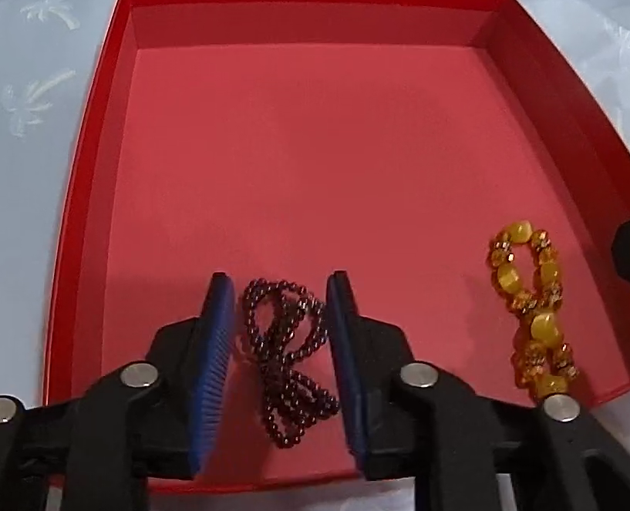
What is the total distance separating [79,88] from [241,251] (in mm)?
130

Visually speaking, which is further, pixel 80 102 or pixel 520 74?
pixel 520 74

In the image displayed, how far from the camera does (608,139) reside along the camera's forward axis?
0.645 ft

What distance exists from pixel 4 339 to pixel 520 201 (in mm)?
243

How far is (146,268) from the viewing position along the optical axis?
7.23 inches

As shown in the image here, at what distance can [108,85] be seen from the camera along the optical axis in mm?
189

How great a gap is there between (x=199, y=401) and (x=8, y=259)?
0.462 feet

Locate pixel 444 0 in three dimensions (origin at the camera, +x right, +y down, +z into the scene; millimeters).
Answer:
(81, -148, 246)

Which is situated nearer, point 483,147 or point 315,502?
point 315,502

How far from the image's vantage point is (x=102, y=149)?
7.08 inches

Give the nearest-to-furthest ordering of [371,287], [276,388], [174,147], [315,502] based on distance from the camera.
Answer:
[315,502], [276,388], [371,287], [174,147]

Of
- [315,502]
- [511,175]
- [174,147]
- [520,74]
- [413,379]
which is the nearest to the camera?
[413,379]

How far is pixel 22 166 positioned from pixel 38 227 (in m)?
0.038

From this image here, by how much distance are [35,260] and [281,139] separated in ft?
0.425

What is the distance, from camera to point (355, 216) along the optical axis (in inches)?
8.28

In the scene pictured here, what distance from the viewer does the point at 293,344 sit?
0.177 meters

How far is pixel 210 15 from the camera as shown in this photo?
234mm

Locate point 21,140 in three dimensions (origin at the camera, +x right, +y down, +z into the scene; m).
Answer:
(-0.145, -0.051, 0.198)

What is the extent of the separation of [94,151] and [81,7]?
0.158 metres

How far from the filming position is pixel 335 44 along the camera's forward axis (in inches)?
10.46

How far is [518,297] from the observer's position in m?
0.196

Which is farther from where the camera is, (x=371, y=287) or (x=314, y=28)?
(x=314, y=28)

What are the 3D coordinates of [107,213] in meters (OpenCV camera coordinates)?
(-0.087, -0.015, 0.186)
